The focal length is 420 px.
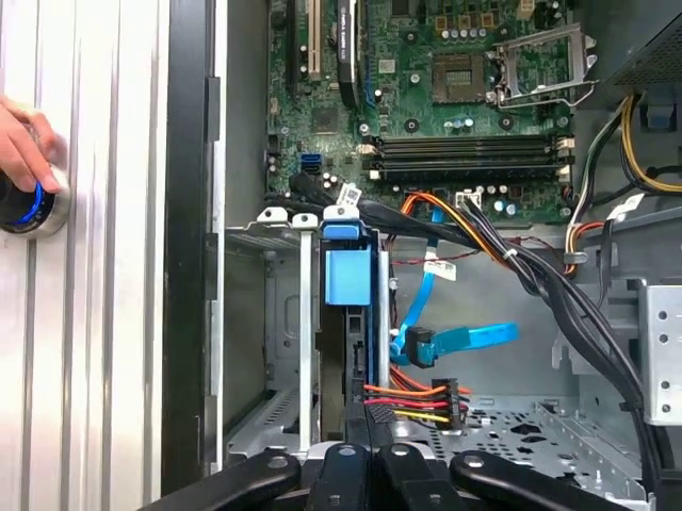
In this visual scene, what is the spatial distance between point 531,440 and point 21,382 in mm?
436

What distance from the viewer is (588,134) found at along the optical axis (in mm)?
336

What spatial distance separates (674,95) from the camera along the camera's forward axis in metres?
0.317

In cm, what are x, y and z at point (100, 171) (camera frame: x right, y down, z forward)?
(-22.2, -8.3, 39.2)

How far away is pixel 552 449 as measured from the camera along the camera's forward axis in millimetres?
257

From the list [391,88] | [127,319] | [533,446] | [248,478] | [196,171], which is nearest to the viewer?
[248,478]

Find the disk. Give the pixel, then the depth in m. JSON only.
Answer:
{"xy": [346, 279], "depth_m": 0.202}

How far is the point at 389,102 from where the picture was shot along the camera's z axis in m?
0.346

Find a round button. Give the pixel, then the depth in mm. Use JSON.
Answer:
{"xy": [32, 201], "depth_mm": 365}

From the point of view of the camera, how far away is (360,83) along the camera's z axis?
0.309 m

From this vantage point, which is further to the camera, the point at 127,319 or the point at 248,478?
the point at 127,319

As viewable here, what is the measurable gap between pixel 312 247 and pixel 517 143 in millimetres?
208

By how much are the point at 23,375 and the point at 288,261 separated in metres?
0.273

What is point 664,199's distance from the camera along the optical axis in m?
0.309

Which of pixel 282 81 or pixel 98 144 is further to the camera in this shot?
pixel 98 144

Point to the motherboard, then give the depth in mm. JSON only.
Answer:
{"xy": [427, 96], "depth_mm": 343}

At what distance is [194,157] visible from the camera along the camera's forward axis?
19.6cm

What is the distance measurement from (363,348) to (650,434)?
0.468 feet

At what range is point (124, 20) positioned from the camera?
39.8 centimetres

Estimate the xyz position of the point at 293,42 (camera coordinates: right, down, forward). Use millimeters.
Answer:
(-38, -183, 351)
